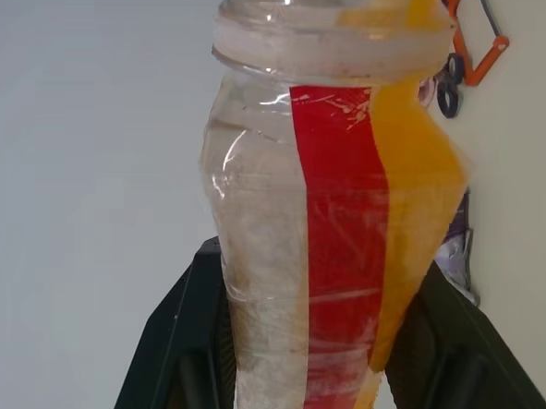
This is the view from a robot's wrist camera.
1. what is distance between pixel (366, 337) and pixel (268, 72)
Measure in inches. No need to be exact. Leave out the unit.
2
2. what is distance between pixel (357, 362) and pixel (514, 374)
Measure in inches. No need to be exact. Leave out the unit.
1
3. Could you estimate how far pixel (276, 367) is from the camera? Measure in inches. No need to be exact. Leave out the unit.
3
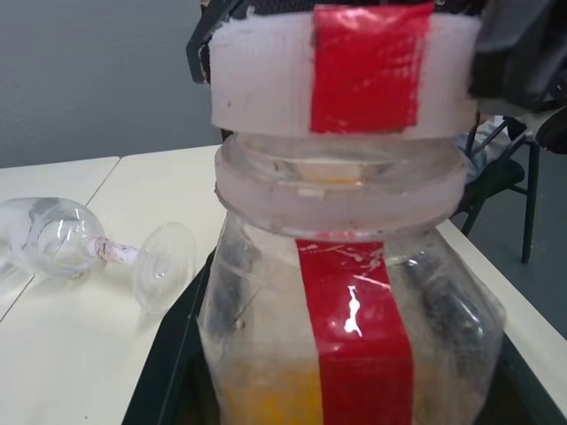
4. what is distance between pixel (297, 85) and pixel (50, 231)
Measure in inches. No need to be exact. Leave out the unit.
11
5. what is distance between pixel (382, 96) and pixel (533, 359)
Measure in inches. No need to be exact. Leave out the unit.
9
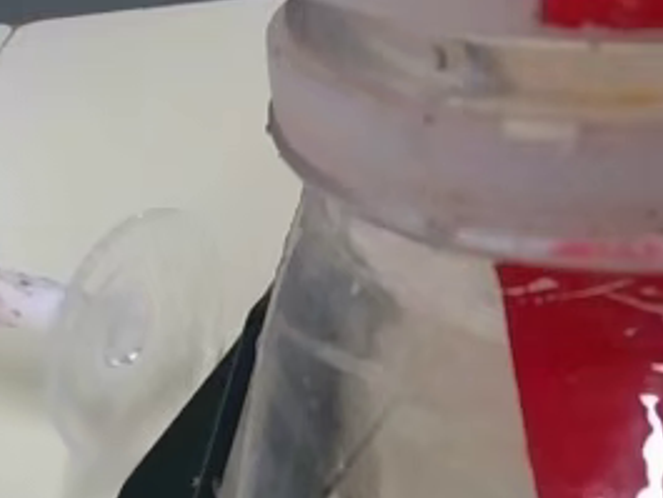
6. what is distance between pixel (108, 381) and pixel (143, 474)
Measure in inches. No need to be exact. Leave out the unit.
9
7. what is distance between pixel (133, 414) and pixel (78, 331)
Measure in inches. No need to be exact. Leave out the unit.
1
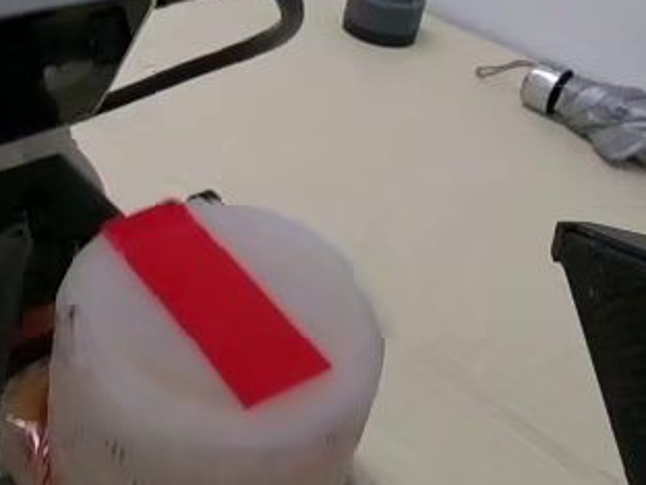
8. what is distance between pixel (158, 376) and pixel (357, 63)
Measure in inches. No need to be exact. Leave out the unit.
22
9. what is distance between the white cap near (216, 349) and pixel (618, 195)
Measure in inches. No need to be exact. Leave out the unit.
20
